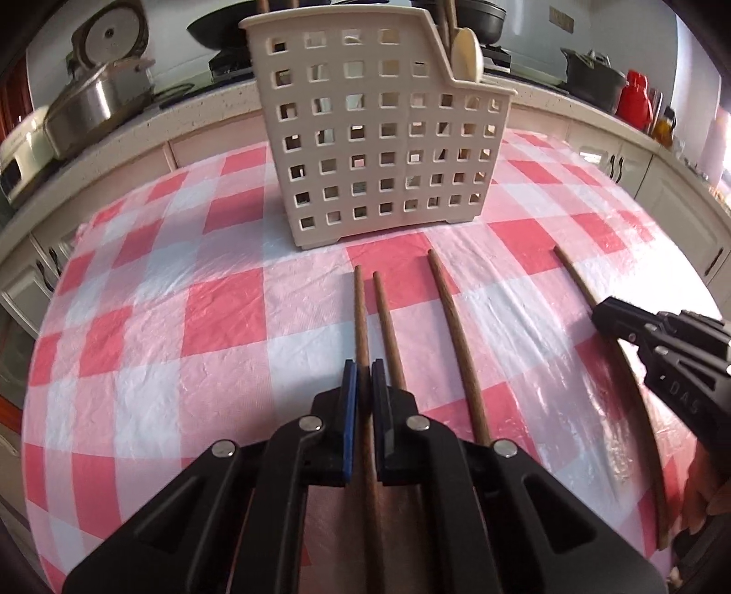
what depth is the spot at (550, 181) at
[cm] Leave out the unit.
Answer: 25.8
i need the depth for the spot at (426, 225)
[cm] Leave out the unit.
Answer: 19.7
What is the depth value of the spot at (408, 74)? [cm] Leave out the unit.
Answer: 10.5
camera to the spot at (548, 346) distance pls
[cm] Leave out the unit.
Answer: 13.5
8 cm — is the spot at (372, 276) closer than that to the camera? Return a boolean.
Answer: False
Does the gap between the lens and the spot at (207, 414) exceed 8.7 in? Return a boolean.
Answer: False
